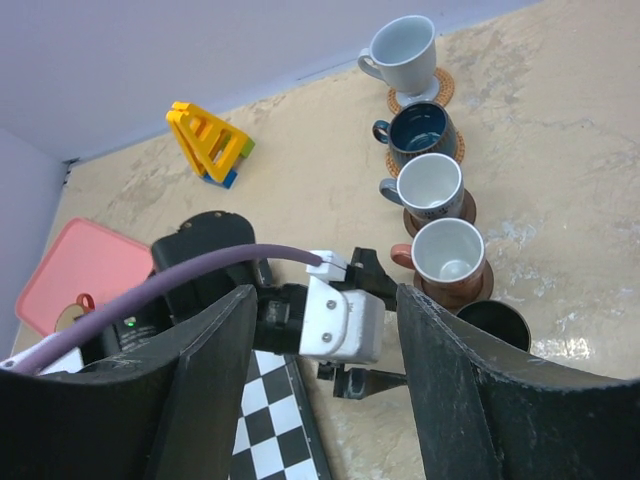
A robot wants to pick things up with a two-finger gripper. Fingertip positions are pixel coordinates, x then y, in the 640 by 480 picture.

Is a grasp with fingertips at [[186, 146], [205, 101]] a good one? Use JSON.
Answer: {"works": true}

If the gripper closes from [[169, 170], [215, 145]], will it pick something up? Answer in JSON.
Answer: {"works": false, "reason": "misses"}

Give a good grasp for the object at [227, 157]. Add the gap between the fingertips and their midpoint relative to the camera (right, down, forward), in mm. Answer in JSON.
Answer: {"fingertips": [[168, 133], [212, 111]], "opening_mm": 84, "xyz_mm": [-210, -188, 598]}

